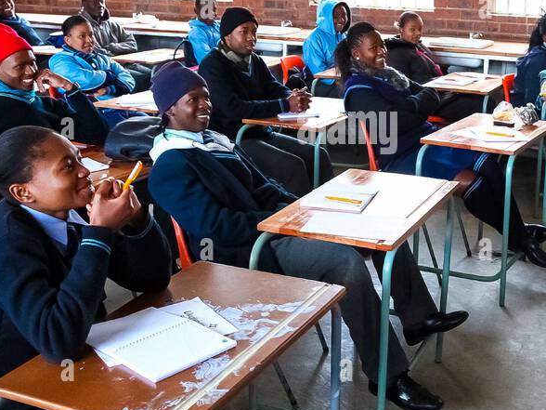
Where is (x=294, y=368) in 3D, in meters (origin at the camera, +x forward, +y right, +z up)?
(3.03, 0.09, -0.65)

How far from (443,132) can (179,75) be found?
1.51 m

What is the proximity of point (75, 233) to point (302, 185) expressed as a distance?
216cm

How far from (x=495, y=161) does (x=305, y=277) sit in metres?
1.71

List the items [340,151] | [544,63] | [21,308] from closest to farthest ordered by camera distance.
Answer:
[21,308] → [544,63] → [340,151]

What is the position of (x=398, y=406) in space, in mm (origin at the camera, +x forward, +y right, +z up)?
(2700, 456, -725)

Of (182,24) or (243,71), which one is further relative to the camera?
(182,24)

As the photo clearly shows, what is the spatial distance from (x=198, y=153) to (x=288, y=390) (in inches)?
35.2

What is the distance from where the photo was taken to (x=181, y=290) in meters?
1.98

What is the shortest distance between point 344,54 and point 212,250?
240cm

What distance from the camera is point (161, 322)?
5.84 feet

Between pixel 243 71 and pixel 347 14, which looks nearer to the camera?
pixel 243 71

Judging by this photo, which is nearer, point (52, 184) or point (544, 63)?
point (52, 184)

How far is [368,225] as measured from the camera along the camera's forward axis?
2.35m

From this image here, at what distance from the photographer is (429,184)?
110 inches

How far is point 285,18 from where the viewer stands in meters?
7.84

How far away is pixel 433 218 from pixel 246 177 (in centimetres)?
220

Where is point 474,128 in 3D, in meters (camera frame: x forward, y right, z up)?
(3.80, 1.05, 0.40)

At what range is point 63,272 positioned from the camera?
1.82 m

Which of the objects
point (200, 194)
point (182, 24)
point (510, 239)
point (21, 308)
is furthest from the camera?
point (182, 24)

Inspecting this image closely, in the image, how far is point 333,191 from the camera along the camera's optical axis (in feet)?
8.85

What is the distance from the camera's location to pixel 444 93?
554 cm

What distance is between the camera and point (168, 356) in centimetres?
162
